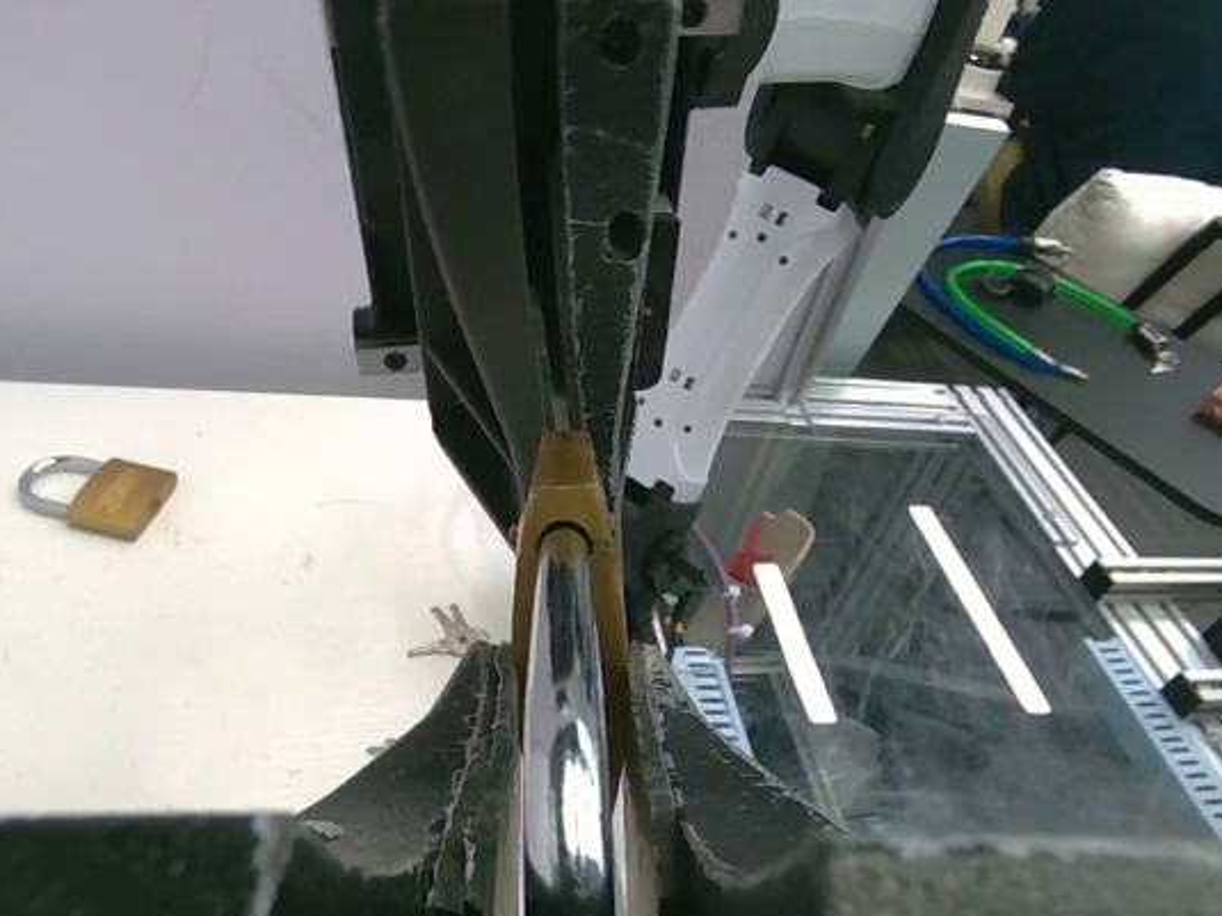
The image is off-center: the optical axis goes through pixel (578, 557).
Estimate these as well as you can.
How is the small silver key positioned relative to the camera? Give its x, y, z in inches, where the axes are x right, y up, z backward.

(-3.5, -2.0, -24.8)

Find the padlock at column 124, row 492 in the camera frame (x right, y up, z backward) and report its coordinates in inches.

(-13.0, 1.9, -25.5)

